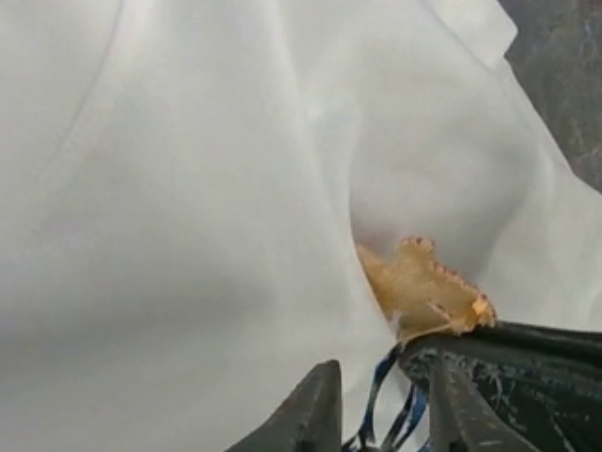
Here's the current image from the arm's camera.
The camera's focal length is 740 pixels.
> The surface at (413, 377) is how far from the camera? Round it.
~20cm
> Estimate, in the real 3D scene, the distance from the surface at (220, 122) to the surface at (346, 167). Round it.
~4cm
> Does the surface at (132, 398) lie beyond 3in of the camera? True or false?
true
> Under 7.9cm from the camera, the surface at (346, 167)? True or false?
false
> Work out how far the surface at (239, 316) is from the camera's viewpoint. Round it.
~17cm
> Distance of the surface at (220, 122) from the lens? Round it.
~16cm
